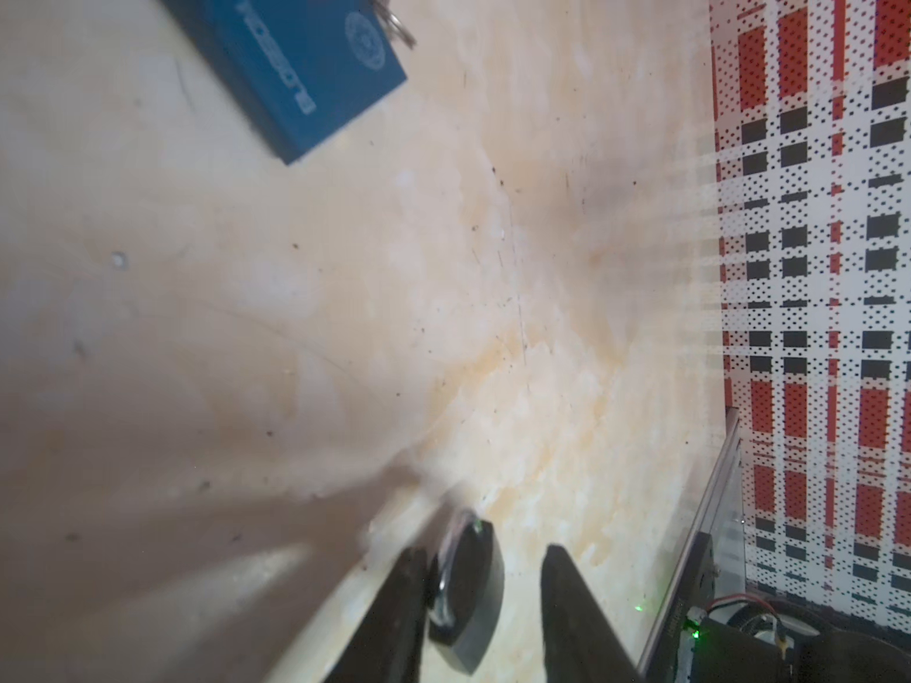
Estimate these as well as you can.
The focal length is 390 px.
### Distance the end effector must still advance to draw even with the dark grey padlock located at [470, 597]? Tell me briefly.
Around 7 millimeters to go.

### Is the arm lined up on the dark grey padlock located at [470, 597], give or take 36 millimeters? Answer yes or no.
Yes.

